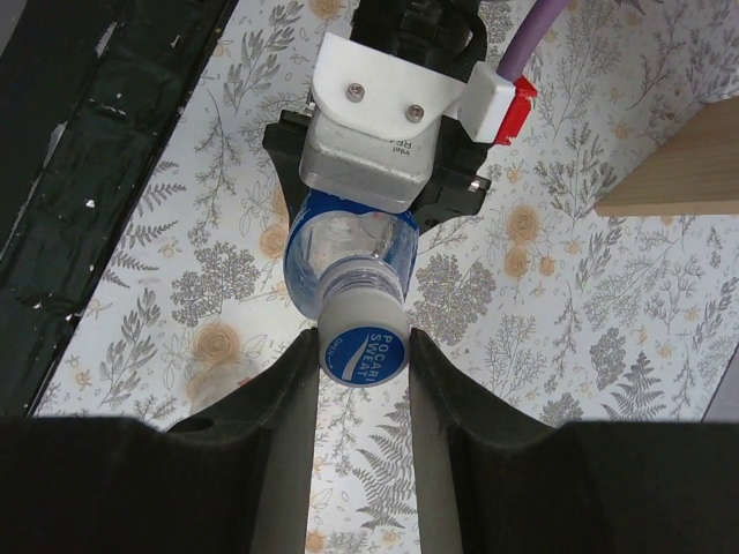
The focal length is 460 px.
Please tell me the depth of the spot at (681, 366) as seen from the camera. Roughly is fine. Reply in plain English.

0.56 meters.

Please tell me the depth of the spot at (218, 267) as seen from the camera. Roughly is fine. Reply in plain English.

0.40 meters.

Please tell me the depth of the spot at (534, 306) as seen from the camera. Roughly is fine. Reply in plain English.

0.49 meters.

